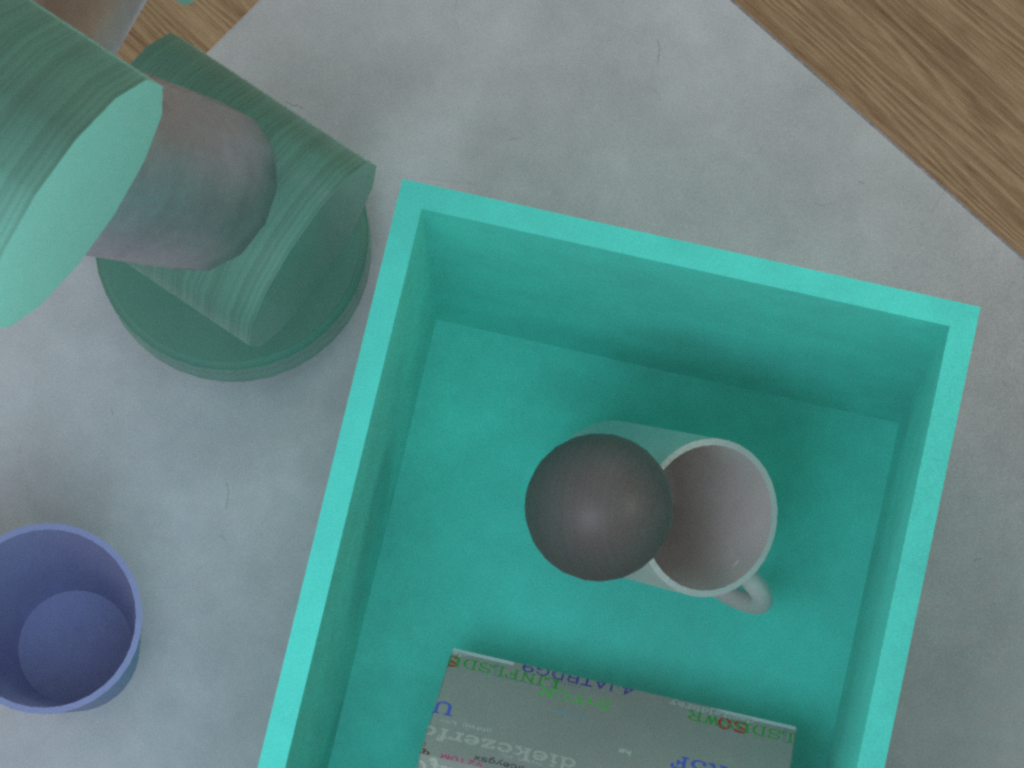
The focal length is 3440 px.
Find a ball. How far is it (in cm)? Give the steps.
Position in the image: (599, 507)
Edges: (599, 433), (599, 581)
Size in the image = 581 - 433 = 148 px
Actual size ≈ 6.6 cm
Distance from the camera = focal length · actual size / size in the image = 3440 · 6.6 / 148 = 153.4 cm
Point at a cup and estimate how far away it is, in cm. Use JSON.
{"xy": [65, 620], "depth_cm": 169.6}
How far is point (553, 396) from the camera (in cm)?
171.9
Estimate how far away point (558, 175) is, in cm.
174.6
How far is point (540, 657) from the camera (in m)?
1.692
